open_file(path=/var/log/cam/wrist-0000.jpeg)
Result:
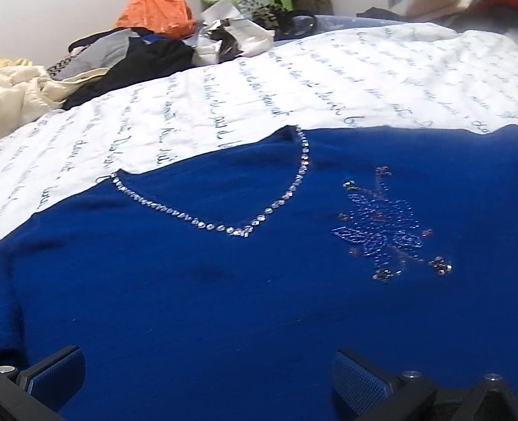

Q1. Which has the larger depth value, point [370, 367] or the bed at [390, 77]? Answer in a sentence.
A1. Of the two, point [370, 367] and the bed at [390, 77], the farther is the bed at [390, 77].

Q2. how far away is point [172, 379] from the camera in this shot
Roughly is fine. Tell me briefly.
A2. The camera sees point [172, 379] at a depth of 0.16 metres.

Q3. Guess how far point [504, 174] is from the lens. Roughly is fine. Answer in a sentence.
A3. Relative to the camera, point [504, 174] sits at a depth of 0.25 metres.

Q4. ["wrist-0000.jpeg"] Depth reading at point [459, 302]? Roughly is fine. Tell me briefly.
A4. The scene depth at point [459, 302] is 0.17 metres.

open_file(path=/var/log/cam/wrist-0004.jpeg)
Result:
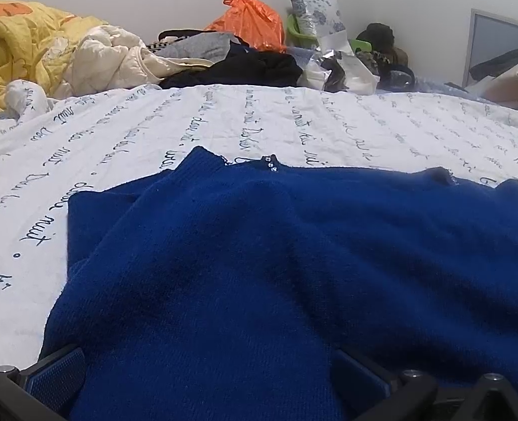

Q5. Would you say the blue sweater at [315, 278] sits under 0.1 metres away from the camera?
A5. No.

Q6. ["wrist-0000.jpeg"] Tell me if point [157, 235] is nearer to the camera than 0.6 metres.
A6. Yes.

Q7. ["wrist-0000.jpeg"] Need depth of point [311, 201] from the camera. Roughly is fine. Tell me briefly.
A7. The camera's distance to point [311, 201] comes out to 0.27 metres.

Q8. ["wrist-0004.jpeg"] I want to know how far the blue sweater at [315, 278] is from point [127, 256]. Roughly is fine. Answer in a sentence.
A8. The Euclidean distance from the blue sweater at [315, 278] to point [127, 256] measures 0.09 metres.

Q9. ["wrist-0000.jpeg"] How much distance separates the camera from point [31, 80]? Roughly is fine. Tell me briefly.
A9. The range from the camera to point [31, 80] is 0.67 metres.

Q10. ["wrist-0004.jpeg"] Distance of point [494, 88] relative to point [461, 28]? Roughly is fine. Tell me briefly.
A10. From point [461, 28] to point [494, 88] it is 0.88 metres.

